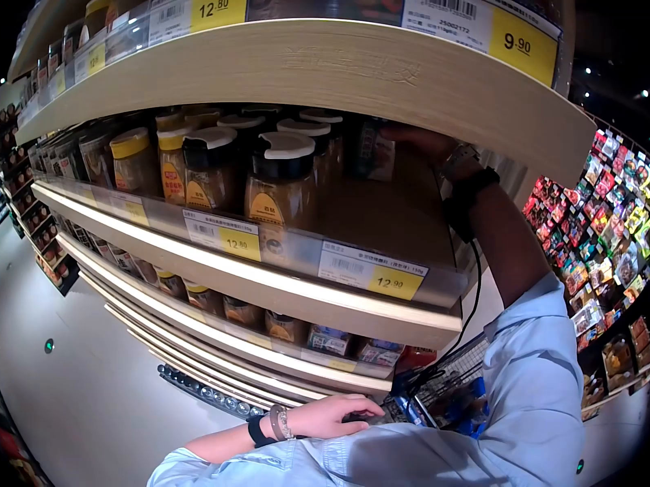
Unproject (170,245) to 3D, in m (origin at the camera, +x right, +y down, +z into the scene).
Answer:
(-0.151, 0.003, 0.212)

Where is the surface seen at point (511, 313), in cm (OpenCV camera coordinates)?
(18.9, 7.1, 19.3)

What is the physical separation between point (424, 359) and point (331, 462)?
799mm

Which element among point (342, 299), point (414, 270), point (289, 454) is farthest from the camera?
point (289, 454)

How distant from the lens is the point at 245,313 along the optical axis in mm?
333

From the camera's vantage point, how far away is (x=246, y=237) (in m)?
0.192

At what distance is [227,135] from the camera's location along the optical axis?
17.3 cm

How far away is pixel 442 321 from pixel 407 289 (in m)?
0.042

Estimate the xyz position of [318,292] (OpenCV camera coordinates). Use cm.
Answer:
(-0.5, 3.9, 19.3)

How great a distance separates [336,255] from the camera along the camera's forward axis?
180 mm

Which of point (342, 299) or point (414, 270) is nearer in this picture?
point (414, 270)

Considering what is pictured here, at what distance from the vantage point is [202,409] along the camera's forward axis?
1.003 m

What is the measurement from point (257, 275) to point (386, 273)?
103 millimetres

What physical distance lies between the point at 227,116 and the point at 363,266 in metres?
0.204

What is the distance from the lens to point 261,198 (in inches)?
6.72

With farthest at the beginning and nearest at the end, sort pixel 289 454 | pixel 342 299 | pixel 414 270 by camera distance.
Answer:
1. pixel 289 454
2. pixel 342 299
3. pixel 414 270

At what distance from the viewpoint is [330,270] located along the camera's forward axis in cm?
19.0

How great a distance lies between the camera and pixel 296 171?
171mm

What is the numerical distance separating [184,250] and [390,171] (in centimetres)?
27.0

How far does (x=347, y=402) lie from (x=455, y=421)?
1.446 feet

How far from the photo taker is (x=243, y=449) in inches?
9.52

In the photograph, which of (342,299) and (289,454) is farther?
(289,454)

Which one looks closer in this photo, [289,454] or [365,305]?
[365,305]
